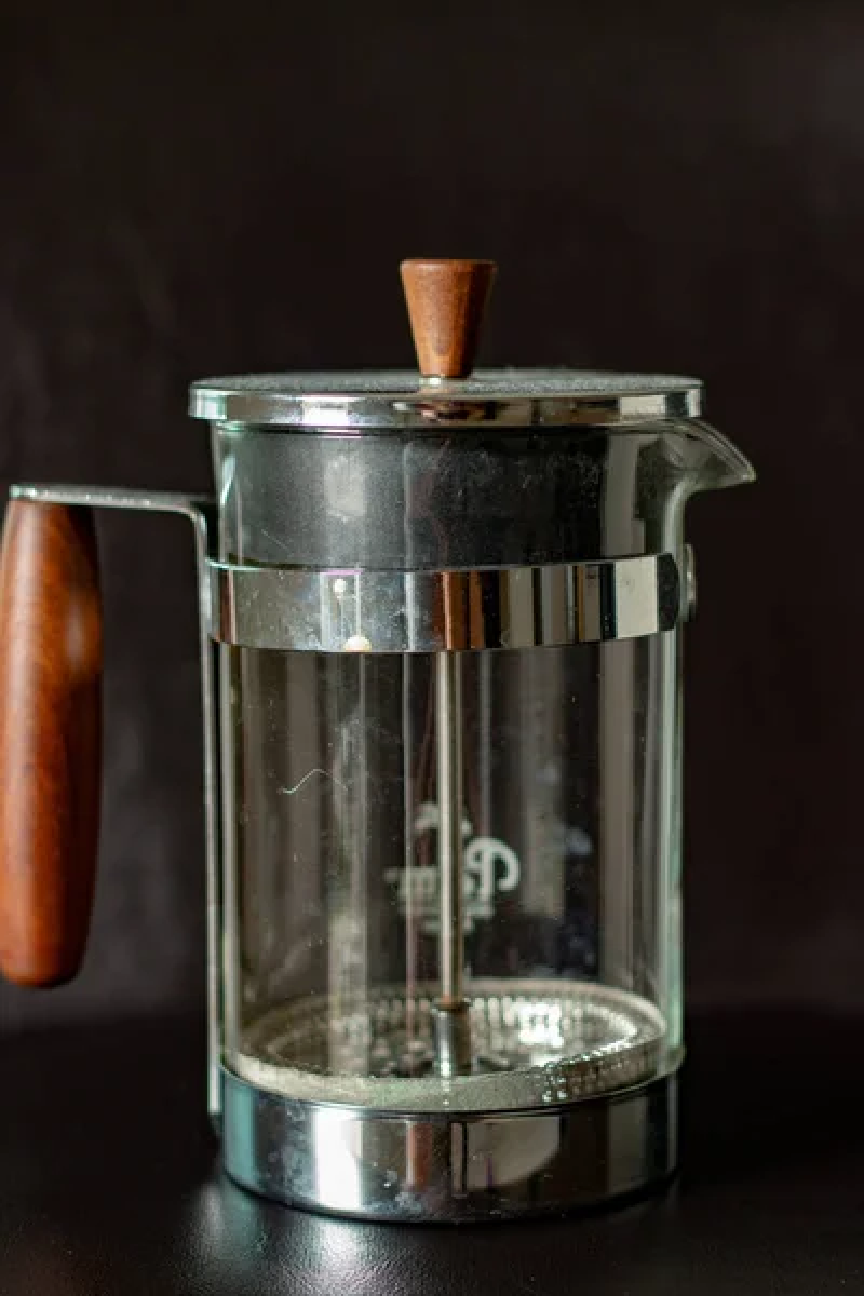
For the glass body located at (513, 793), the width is nine centimetres.
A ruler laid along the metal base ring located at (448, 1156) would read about nine centimetres.
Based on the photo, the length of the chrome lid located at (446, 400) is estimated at ten centimetres.
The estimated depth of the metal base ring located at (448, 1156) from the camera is sixty-seven centimetres.
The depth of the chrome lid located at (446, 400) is sixty-five centimetres.
